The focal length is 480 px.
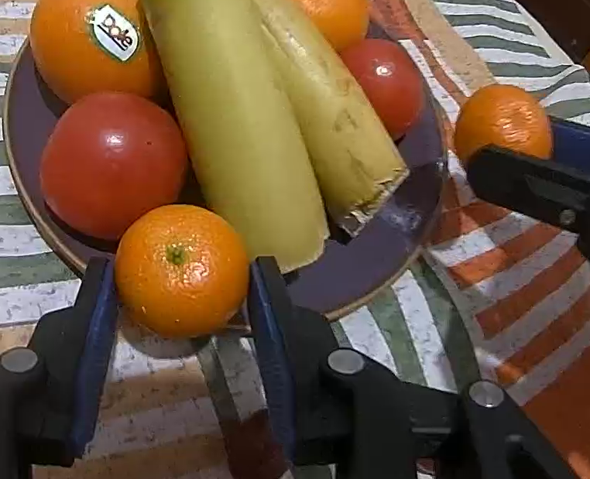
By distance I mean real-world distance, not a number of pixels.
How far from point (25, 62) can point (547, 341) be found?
0.26m

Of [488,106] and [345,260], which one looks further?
[345,260]

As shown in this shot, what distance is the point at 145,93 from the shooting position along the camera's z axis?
154 millimetres

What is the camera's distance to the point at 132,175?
0.13 m

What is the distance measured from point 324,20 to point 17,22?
145mm

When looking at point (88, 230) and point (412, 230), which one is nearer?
point (88, 230)

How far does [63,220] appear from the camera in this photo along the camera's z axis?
14.0 cm

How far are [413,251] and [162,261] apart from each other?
11.2 centimetres

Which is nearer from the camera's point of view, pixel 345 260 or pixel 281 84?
pixel 281 84

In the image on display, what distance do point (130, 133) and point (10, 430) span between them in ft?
0.32

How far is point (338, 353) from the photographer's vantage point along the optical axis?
87mm

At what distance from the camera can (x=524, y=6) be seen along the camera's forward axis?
5.789ft

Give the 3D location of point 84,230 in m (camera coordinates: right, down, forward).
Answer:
(-0.066, -0.001, 0.140)

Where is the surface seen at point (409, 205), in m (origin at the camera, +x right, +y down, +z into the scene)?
(0.049, -0.013, 0.198)

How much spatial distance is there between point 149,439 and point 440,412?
0.10 meters

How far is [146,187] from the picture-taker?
13.7 cm

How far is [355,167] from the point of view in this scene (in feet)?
0.54

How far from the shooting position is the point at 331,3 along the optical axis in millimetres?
189

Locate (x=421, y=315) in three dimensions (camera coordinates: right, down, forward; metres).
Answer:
(0.051, 0.031, 0.183)

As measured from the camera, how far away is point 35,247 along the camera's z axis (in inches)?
5.92

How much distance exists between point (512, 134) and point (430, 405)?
10.1cm

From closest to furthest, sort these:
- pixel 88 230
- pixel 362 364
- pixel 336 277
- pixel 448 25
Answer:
pixel 362 364 → pixel 88 230 → pixel 336 277 → pixel 448 25

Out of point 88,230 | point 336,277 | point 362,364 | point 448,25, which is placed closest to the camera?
point 362,364
